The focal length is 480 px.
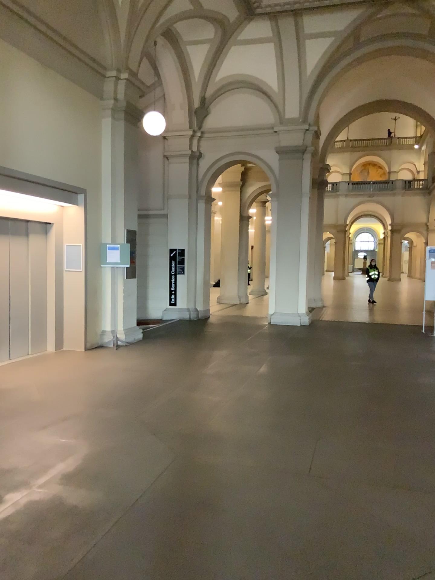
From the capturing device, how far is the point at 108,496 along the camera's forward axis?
10.3 ft

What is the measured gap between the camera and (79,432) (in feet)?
13.6

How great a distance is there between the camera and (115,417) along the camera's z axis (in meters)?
4.55

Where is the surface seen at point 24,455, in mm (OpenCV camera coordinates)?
(-1468, 1316, 3688)

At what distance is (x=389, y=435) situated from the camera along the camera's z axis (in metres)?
4.27

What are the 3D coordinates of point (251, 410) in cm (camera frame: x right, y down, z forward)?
(35, 127, 485)

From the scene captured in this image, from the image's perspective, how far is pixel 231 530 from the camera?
9.07 ft

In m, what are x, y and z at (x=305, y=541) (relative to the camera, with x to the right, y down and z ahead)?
(0.50, 1.43, 2.67)

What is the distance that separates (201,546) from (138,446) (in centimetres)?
142

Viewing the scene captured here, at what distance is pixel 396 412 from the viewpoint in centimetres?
482

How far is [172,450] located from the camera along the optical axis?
384cm

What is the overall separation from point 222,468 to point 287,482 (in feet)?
1.62

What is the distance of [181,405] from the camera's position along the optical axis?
4934 mm

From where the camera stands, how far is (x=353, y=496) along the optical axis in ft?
10.5
